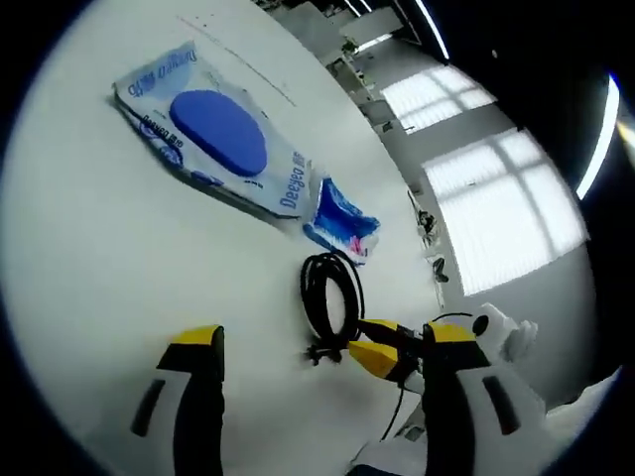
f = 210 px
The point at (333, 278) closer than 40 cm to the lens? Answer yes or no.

yes

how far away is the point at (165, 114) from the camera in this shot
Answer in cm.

roughly 10.7 cm

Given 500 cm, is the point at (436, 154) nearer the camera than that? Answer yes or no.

yes

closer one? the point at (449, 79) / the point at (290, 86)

the point at (290, 86)

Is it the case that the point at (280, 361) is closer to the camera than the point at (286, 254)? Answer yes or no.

yes

